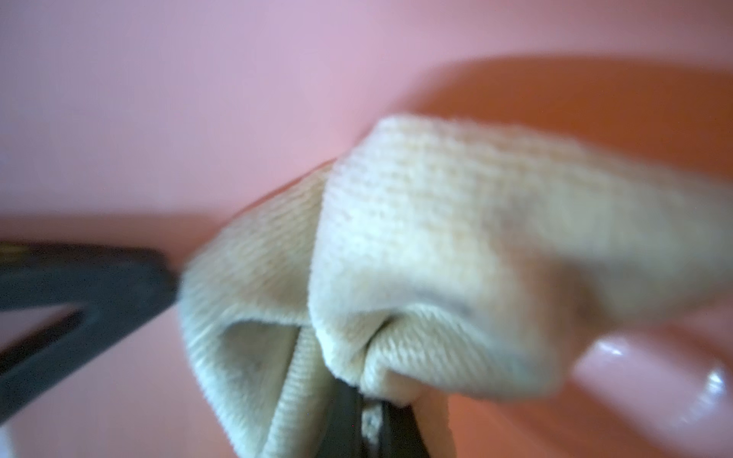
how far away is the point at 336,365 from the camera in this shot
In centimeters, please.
Around 8.4 centimeters
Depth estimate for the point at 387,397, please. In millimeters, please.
Around 75 millimeters
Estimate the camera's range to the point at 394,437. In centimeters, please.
Around 6.9 centimeters
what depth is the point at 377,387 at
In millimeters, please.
Around 75 millimeters
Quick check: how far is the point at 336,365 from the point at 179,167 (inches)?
Around 2.7 inches
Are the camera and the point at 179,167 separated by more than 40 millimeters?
Yes
